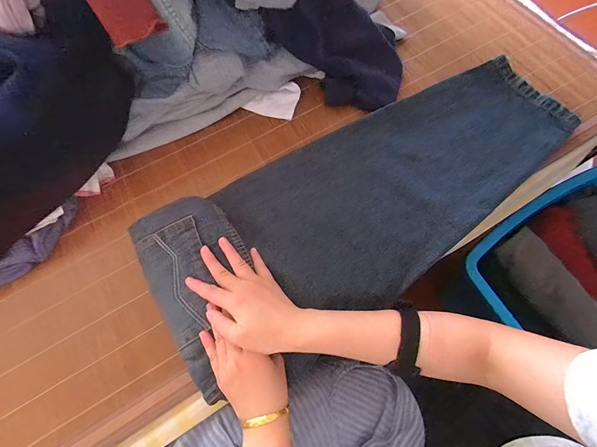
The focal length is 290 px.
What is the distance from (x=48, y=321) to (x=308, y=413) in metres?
0.380

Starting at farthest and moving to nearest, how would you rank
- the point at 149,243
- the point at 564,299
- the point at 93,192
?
the point at 564,299, the point at 93,192, the point at 149,243

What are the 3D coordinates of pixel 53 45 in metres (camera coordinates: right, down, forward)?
(-0.335, -0.245, 0.419)

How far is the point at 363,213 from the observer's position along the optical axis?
0.444 m

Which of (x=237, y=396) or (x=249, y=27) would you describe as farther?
(x=249, y=27)

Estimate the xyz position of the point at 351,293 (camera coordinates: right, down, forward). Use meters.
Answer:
(0.072, 0.095, 0.399)

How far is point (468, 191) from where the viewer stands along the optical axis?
42.9 cm

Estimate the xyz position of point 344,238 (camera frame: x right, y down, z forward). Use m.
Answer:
(0.069, 0.021, 0.431)

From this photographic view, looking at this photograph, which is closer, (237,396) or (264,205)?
(237,396)

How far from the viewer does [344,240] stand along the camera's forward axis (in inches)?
16.94

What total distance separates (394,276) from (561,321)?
0.504m

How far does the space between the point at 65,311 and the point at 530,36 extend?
3.005 feet

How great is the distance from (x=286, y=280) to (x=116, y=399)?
25.7cm

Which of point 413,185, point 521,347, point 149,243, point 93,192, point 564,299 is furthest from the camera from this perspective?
point 564,299

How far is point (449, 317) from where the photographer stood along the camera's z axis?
332mm

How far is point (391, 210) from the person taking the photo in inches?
17.52

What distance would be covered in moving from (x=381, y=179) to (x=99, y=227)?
44.9 cm

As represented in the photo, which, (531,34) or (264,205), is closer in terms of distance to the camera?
(264,205)

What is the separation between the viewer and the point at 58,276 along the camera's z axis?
459 millimetres

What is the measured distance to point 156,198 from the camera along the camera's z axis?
489 mm

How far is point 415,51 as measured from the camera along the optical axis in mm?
547

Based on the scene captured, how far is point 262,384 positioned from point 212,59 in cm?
46.5

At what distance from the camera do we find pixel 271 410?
1.124ft
